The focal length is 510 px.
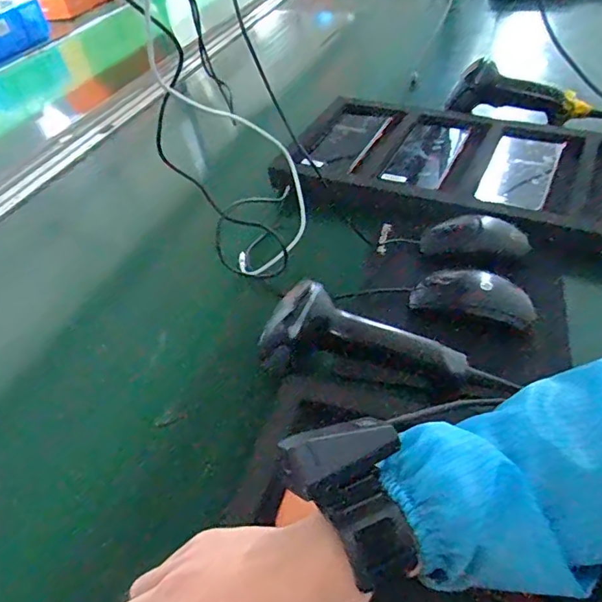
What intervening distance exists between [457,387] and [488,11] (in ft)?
3.267

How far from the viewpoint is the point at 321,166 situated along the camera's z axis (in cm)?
64.7

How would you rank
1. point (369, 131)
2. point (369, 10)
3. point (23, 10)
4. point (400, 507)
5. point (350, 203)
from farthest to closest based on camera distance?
point (369, 10) → point (23, 10) → point (369, 131) → point (350, 203) → point (400, 507)

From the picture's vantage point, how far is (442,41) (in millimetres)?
1259

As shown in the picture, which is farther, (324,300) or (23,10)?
(23,10)

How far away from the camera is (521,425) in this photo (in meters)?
0.300

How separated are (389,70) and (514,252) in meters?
1.175

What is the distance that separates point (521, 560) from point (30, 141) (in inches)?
56.37

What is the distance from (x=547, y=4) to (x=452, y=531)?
3.821ft

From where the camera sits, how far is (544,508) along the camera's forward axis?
0.268m

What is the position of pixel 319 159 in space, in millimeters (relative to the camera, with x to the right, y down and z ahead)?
(25, -189, 668)

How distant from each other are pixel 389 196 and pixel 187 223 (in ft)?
0.895

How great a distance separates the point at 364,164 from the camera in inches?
24.83

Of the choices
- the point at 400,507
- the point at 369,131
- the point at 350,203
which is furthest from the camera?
the point at 369,131

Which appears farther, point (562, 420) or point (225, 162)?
point (225, 162)

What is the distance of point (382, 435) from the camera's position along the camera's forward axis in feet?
0.976

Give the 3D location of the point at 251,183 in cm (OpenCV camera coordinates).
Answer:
(-6.5, -15.2, 65.4)

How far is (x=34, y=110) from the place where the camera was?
1.286 meters

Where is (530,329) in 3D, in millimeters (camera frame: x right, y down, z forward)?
(208, 26, 455)

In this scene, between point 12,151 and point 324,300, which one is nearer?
point 324,300

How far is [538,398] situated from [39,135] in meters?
1.381

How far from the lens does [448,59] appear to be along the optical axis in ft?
4.097

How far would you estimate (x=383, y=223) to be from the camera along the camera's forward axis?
57.3 cm
